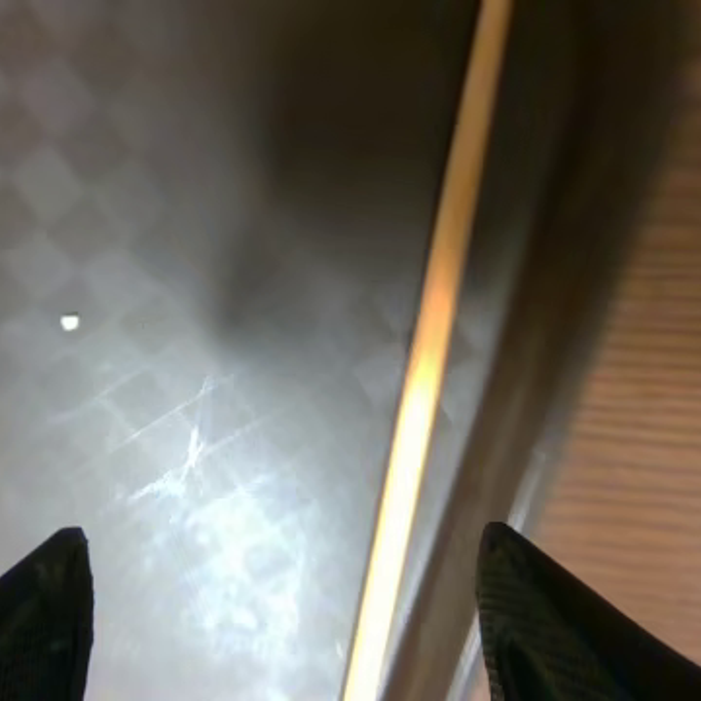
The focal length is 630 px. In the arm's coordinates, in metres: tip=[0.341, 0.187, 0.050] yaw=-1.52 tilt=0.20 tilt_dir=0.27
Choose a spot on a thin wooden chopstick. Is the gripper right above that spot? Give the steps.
Thin wooden chopstick: pixel (462, 176)
Going straight down, the gripper lands at: (301, 441)
Gap right in the picture ≈ 0.033 m
Gap up in the picture ≈ 0.060 m
Picture right, in the arm's axes = (cos(yaw), sin(yaw)) = (cos(-1.52), sin(-1.52)) = (0.051, -0.999)
Picture up, in the arm's axes = (-sin(yaw), cos(yaw)) = (0.999, 0.051)
Move = gap right × picture right + gap up × picture up = 0.033 × (0.051, -0.999) + 0.060 × (0.999, 0.051) = (0.062, -0.030) m
Goal = tip + move = (0.341, 0.187) + (0.062, -0.030) = (0.403, 0.157) m
Length of the move = √(0.062² + (-0.030)²) = 0.069 m
Lined up (within 0.02 m)? 0.069 ≥ 0.02, so no
